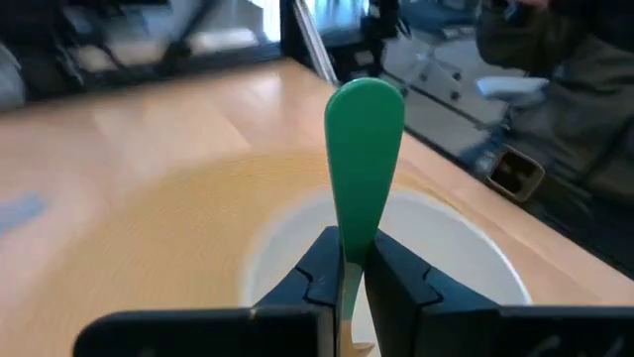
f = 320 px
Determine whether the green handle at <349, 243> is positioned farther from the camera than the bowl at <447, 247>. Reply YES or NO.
NO
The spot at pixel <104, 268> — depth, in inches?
9.7 in
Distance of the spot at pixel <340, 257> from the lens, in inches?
3.2 in
